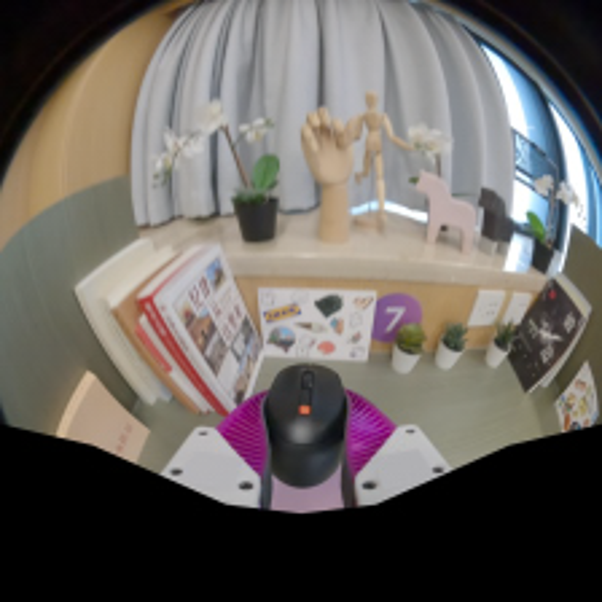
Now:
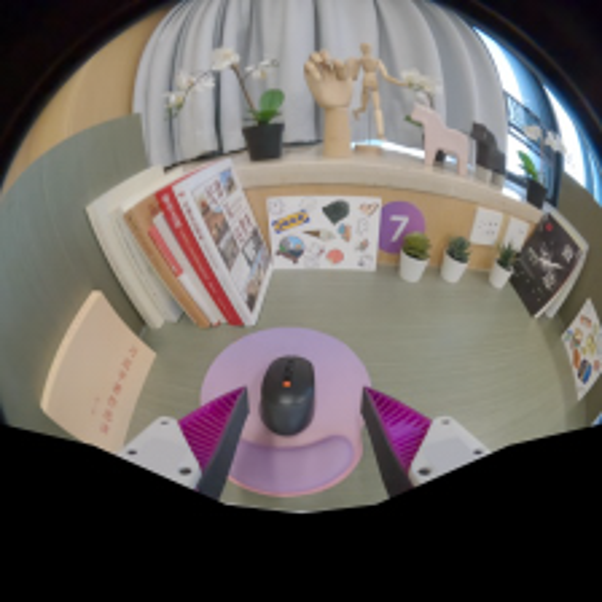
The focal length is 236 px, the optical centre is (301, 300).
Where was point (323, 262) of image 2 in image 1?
[314, 352]
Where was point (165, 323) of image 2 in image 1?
[157, 401]
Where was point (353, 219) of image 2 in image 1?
[346, 313]
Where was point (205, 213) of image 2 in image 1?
[189, 324]
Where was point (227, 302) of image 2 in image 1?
[215, 400]
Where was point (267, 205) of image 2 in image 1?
[258, 295]
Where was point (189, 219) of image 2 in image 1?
[173, 331]
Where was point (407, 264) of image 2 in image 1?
[399, 357]
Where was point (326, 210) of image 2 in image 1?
[318, 304]
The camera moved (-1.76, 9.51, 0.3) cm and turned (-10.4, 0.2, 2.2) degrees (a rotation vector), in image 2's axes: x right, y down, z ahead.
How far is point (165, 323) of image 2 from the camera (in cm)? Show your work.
Match in image 1: (157, 401)
Lens distortion: too large to triangulate
Depth ~ 39.6 cm
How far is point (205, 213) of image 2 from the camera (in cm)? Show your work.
Match in image 1: (189, 324)
Lens distortion: too large to triangulate
Depth ~ 27.1 cm
